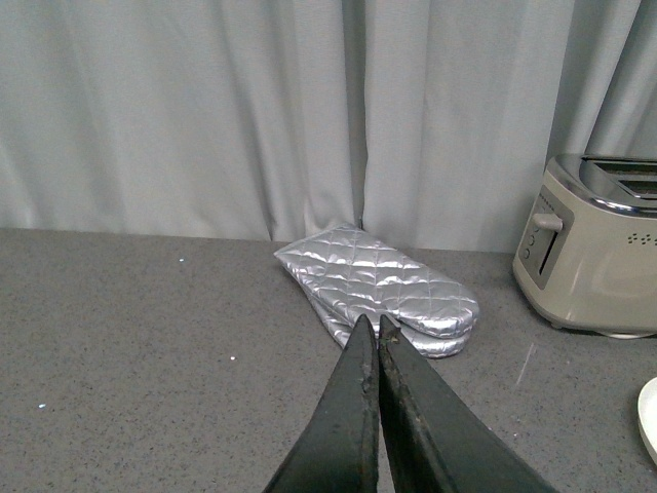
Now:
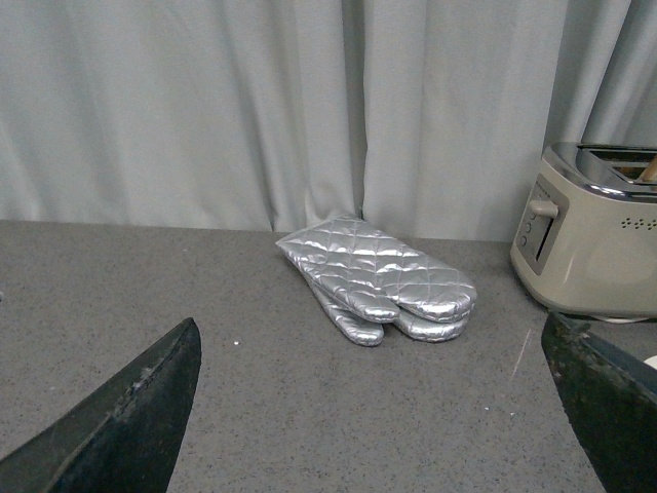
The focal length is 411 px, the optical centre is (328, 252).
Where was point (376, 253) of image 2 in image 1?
[376, 264]
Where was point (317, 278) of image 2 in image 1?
[316, 291]
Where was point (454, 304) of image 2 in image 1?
[455, 319]
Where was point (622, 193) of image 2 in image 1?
[628, 208]
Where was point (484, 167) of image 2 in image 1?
[486, 178]
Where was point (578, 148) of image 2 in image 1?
[582, 160]
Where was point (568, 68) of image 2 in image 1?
[572, 78]
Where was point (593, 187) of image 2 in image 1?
[599, 201]
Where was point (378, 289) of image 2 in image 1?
[378, 302]
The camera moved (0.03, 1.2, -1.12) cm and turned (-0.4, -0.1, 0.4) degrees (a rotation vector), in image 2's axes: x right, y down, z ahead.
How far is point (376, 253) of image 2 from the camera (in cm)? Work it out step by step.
In image 1: (376, 264)
Lens distortion: small
With the camera's turn undone = (376, 264) rotated by (0.4, 0.1, -0.4) degrees = (377, 261)
Parallax in y = 261 - 253 = 8 px, too small to triangulate
Estimated depth ≈ 60.2 cm
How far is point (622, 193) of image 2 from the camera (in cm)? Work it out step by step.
In image 1: (628, 208)
Lens distortion: small
With the camera's turn undone = (628, 208) rotated by (0.4, 0.1, -0.4) degrees = (629, 203)
Parallax in y = 203 - 193 = 10 px
Pixels from centre = 203 - 252 = -49 px
Depth = (focal length * move down - pixels from centre * move ahead) / parallax = (411 * 1.2 - (-49) * (-1.12)) / 10 = (493.2 - 54.88) / 10 = 438.32 / 10 = 43.8 cm
